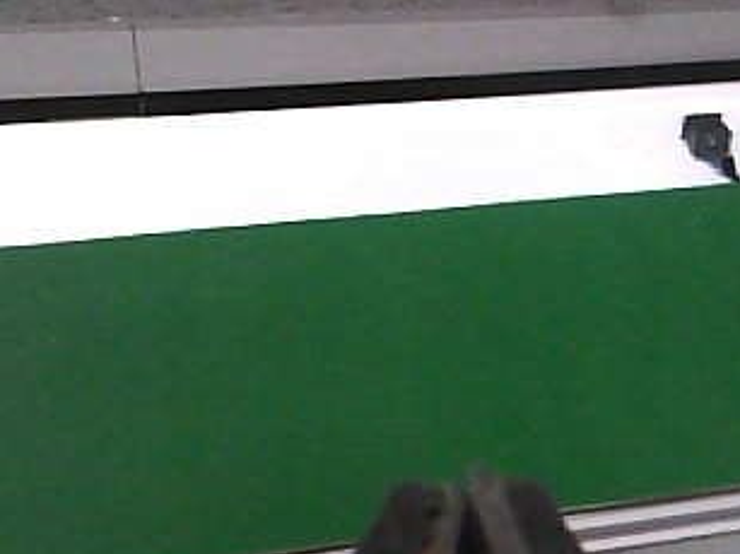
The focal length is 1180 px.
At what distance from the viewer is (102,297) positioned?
0.420 metres

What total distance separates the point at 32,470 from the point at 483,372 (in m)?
0.145

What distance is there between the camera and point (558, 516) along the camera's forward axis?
104 millimetres

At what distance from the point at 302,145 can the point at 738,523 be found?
32.0 cm

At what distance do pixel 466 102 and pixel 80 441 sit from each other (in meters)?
0.340

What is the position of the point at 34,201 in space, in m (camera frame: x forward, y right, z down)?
(0.569, -0.156, -0.035)

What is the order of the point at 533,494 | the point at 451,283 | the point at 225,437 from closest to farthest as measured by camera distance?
the point at 533,494 → the point at 225,437 → the point at 451,283

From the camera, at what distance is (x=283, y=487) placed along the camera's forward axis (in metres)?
0.359

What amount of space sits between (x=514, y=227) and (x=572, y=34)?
0.217m

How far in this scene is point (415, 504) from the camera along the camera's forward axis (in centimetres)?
10.8

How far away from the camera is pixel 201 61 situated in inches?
24.22

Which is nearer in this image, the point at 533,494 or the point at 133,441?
the point at 533,494

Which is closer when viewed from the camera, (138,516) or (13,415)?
(138,516)

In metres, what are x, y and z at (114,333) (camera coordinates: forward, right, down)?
(0.407, -0.086, 0.019)

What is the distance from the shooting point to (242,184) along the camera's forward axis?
0.585m

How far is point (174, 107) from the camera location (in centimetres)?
63.1

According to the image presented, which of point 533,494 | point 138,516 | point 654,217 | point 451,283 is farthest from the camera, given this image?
point 654,217

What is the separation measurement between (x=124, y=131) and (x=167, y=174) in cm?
4.4

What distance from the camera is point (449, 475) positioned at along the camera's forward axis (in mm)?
362

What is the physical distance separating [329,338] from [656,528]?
4.98 inches

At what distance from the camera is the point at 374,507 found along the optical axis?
355 mm

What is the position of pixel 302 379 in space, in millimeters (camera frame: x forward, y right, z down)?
(393, -22, 34)

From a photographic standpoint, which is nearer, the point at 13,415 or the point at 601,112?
the point at 13,415
